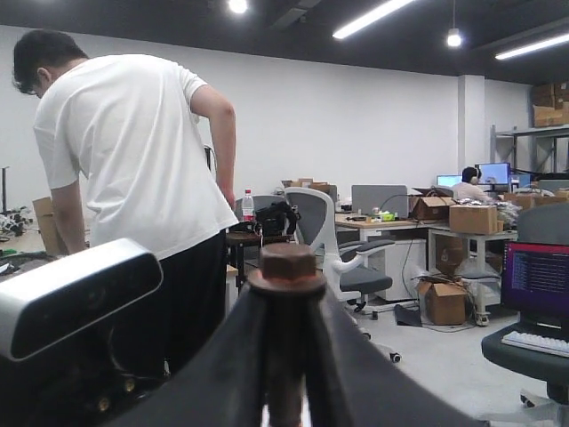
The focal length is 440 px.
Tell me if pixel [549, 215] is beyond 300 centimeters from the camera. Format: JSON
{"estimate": false}
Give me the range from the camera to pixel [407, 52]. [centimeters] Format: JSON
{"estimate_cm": 543.3}
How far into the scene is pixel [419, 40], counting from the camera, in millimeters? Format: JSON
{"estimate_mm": 5406}
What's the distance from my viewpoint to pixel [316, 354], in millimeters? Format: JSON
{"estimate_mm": 93}
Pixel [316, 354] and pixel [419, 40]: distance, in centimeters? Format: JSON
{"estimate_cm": 588.4}
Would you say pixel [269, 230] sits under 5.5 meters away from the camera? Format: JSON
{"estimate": true}
